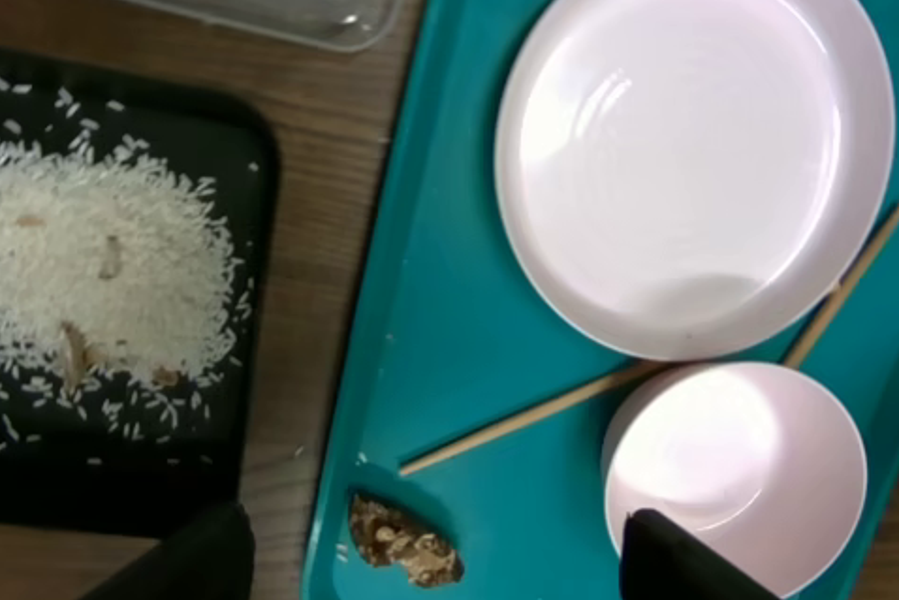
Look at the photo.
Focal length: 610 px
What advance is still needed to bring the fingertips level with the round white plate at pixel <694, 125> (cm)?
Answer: It's 22.4 cm.
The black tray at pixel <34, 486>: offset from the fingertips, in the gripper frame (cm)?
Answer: Measured from the fingertips in the end effector's frame, the black tray at pixel <34, 486> lies 18.9 cm to the left, 12.3 cm down and 14.8 cm forward.
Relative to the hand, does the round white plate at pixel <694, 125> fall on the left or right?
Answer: My answer: right.
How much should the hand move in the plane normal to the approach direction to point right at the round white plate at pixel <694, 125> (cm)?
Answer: You'd move 11.9 cm to the right and 2.8 cm up.
